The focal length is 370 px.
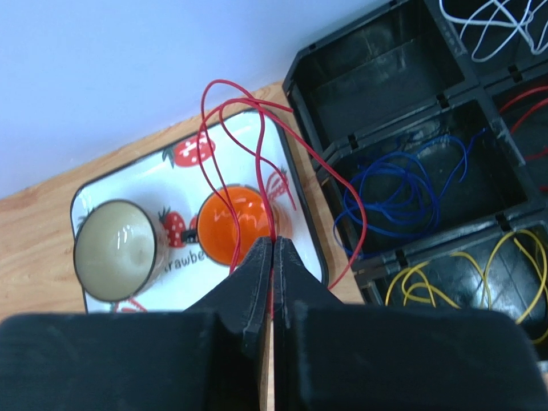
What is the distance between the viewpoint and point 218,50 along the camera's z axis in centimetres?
40.4

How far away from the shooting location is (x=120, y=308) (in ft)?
1.706

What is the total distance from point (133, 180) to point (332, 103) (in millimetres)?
306

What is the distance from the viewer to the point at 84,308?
0.546m

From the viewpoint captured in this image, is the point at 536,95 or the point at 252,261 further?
the point at 536,95

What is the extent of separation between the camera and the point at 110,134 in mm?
519

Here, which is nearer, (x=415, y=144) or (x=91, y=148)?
(x=415, y=144)

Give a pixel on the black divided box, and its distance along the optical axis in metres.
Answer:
[436,98], 0.345 metres

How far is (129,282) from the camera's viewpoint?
49.4cm

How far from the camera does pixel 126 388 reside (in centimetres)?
3.0

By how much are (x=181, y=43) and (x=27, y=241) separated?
449 mm

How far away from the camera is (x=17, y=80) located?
1.211 feet

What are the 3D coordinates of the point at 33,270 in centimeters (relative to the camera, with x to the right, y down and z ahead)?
(-38.9, 10.5, 59.0)

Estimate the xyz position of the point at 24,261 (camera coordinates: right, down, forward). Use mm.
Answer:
(-411, 92, 599)

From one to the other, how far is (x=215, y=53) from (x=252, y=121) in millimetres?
104

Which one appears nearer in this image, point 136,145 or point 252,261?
point 252,261

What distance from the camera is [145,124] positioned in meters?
0.519

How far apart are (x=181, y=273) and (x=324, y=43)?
33.7 centimetres

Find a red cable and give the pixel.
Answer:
[222, 116]
